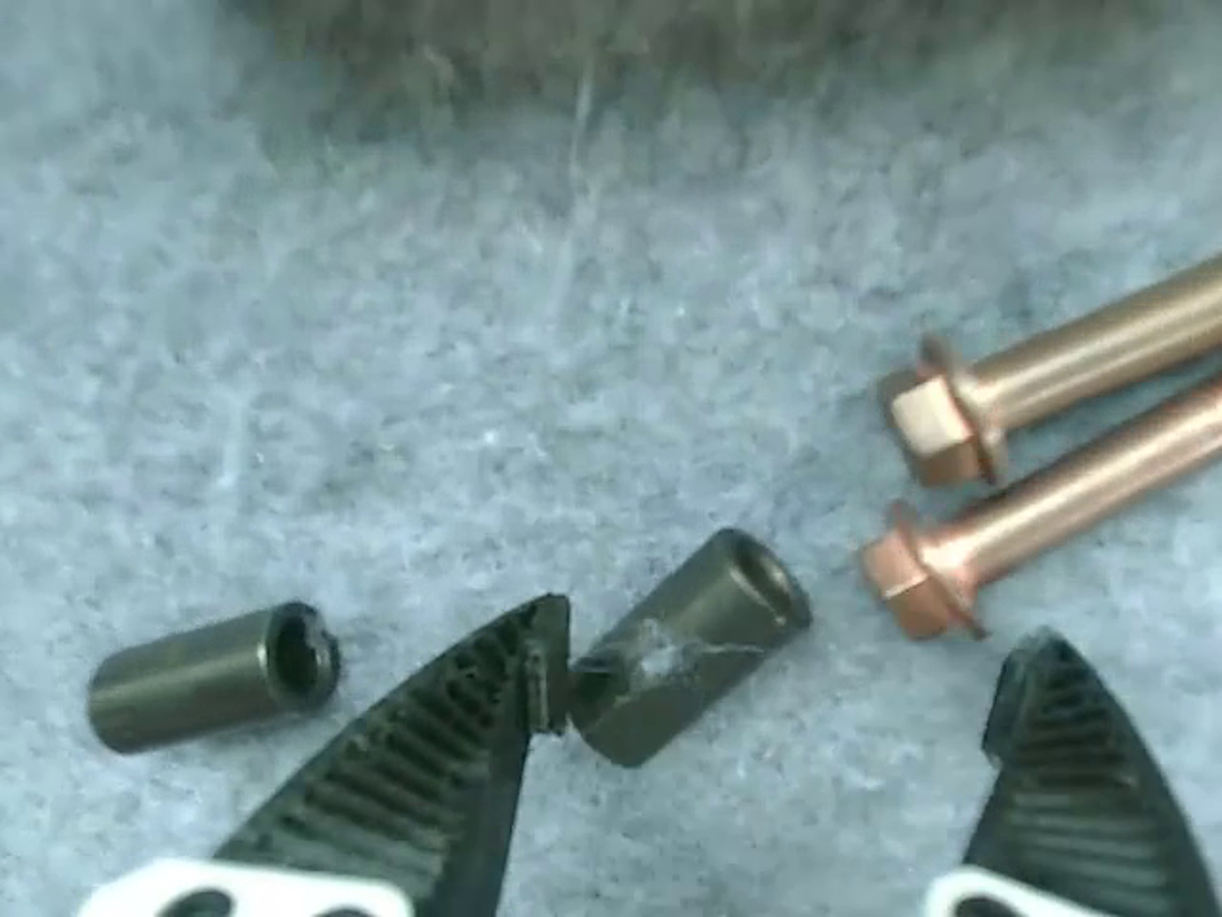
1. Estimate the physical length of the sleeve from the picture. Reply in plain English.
Judging from the image, the sleeve is about 3.7 cm long.
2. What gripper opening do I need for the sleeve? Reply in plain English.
The estimated width of the sleeve is 1.7 cm.
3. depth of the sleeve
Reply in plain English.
Measured from the camera, the sleeve is 11.7 cm away.
